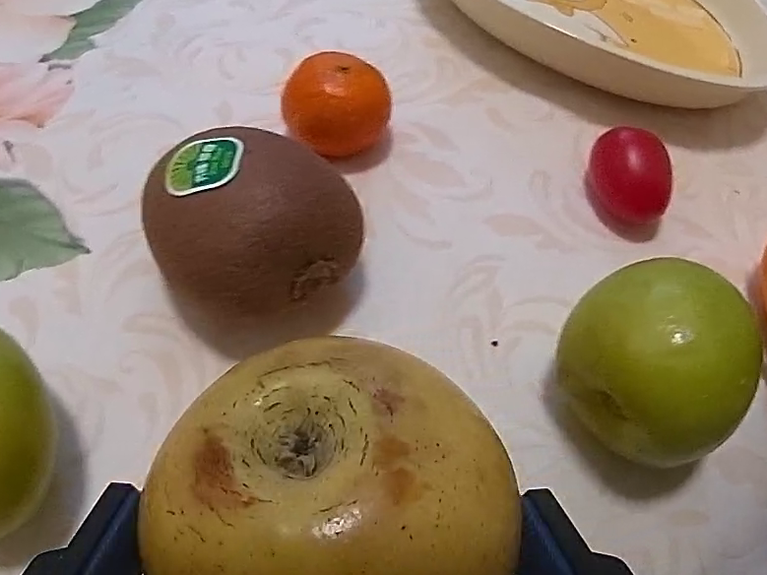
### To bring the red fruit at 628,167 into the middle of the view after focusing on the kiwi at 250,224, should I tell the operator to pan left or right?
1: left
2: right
2: right

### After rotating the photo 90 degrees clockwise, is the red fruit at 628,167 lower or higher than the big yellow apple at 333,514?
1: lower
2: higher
1: lower

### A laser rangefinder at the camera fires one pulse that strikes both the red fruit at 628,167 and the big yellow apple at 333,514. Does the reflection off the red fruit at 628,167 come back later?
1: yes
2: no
1: yes

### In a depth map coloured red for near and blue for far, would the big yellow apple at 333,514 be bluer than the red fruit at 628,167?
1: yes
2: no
2: no

